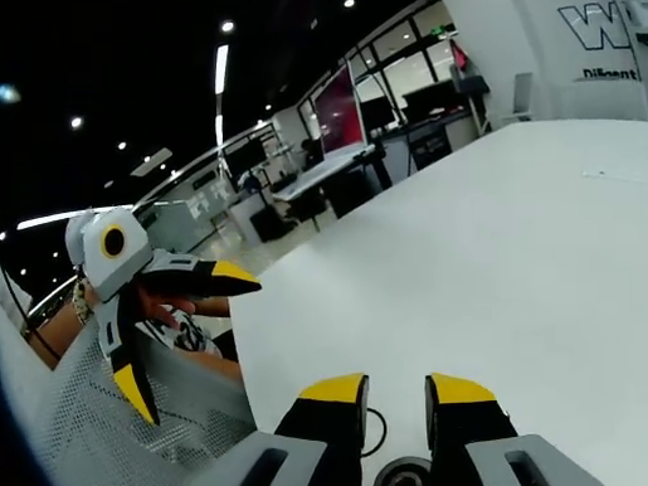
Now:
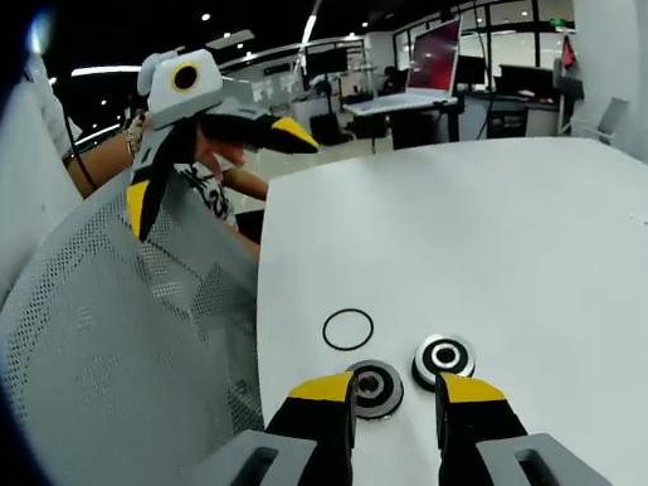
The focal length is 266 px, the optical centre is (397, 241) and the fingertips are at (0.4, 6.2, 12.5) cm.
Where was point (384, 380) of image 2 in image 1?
[421, 477]
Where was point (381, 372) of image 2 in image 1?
[414, 468]
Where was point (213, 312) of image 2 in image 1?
[225, 446]
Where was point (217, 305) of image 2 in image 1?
[227, 443]
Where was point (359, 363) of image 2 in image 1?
[387, 466]
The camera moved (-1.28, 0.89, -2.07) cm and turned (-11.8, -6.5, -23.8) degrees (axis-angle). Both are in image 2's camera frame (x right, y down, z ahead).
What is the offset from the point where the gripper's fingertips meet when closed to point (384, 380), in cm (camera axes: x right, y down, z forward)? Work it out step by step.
Same point in image 1: (421, 477)
Lens distortion: too large to triangulate
Depth: about 15.4 cm
Right of the camera: about -0.8 cm
Down from the camera: about 8.9 cm
From the fingertips = (right, down, depth) - fingertips = (-0.8, 8.9, 15.4) - (0.4, 6.2, 12.5) = (-1.2, 2.7, 2.9) cm
Would the fingertips close on that exact spot? no
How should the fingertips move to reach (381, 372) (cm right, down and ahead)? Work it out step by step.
Same point in image 1: (414, 468)
Lens distortion: too large to triangulate
Depth: about 15.9 cm
Right of the camera: about -1.0 cm
Down from the camera: about 8.5 cm
From the fingertips = (right, down, depth) - fingertips = (-1.0, 8.5, 15.9) - (0.4, 6.2, 12.5) = (-1.4, 2.3, 3.4) cm
Would the fingertips close on that exact spot? no
